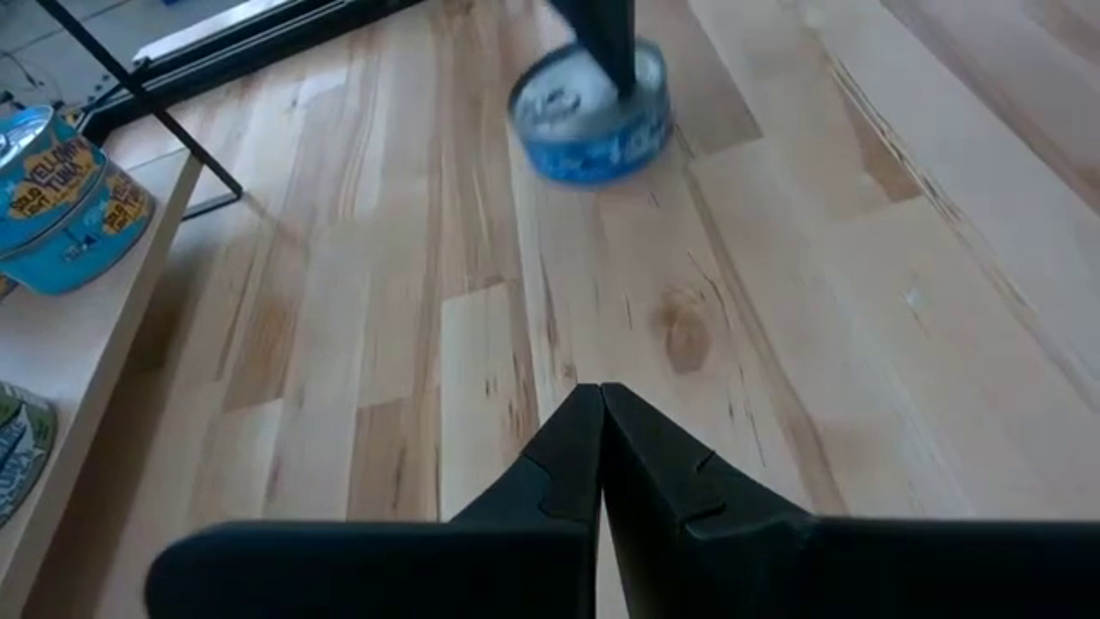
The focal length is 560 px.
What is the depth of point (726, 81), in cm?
30.5
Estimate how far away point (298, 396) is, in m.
0.28
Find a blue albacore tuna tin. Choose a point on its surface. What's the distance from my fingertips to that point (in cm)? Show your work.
Where the fingertips would meet: at (605, 412), depth ≈ 11.0 cm
Blue albacore tuna tin: at (593, 136), depth ≈ 26.7 cm
Ahead = object depth - fingertip depth = 26.7 - 11.0 = 15.7 cm
Right of the fingertips ≈ 0.9 cm
Down from the fingertips ≈ -10.5 cm
Total distance = sqrt(ahead^2 + right^2 + down^2) = sqrt(15.7^2 + 0.9^2 + (-10.5)^2) = 18.9 cm
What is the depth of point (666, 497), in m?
0.06
